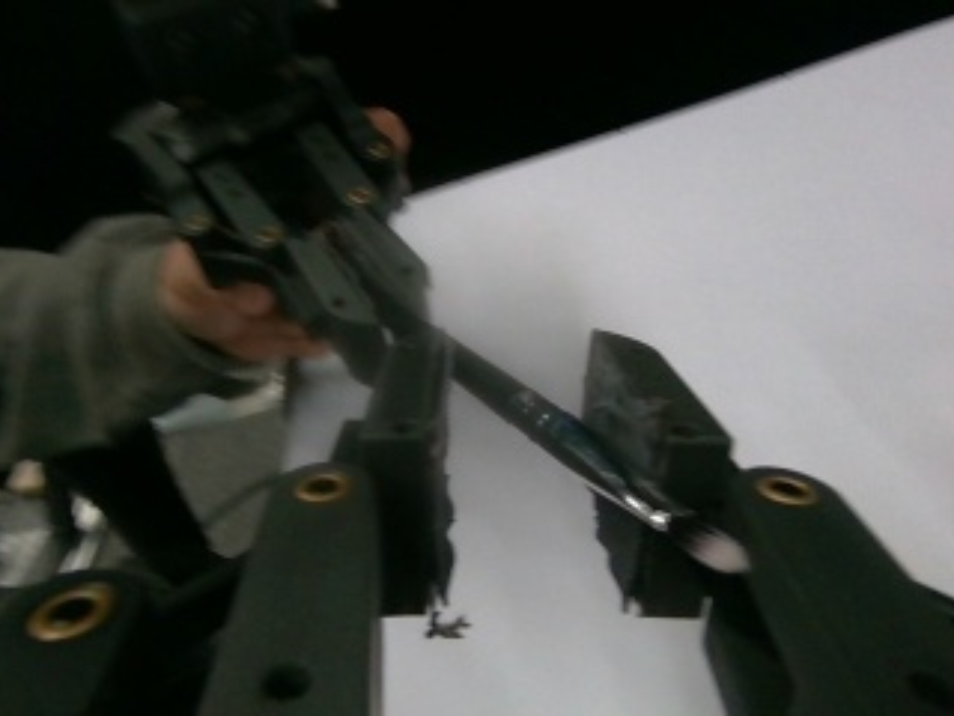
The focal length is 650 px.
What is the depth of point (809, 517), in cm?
6.5
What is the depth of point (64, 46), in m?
0.63
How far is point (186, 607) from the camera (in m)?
0.07
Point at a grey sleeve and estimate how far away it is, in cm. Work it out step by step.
Position in the image: (7, 350)
Edges: (26, 251), (33, 457)
Apparent span = √((33 − 26)² + (457 − 251)²) = 206 px
Physical span ≈ 10.3 cm
Depth = focal length × physical span ÷ apparent span = 650 × 10.3 ÷ 206 = 32.5 cm
